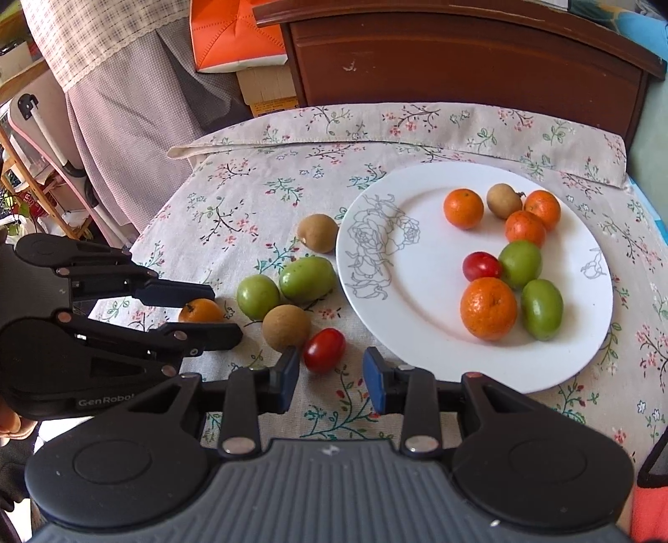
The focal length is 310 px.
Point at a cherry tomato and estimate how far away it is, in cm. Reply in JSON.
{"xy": [323, 351], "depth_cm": 16.0}
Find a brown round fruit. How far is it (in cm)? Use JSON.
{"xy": [286, 325], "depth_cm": 16.6}
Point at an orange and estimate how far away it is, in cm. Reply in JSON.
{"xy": [488, 306], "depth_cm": 14.5}
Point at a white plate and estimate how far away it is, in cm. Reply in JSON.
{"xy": [400, 255], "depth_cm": 20.8}
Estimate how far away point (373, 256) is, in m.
0.201
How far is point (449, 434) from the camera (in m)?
0.126
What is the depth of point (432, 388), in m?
0.082
